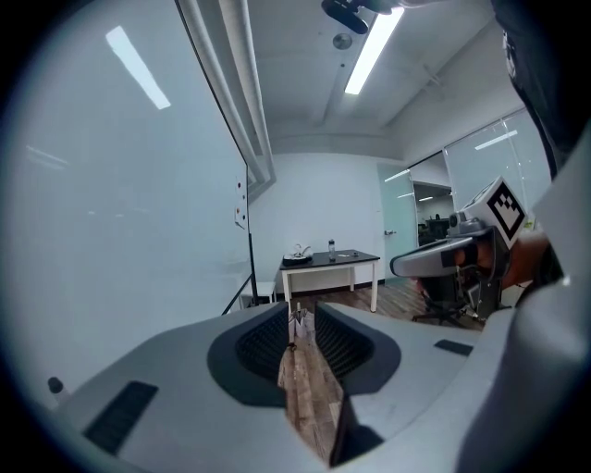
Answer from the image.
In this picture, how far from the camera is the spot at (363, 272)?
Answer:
237.6 cm
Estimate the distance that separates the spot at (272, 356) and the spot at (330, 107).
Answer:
317.6 cm
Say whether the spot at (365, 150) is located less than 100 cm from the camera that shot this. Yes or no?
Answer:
No
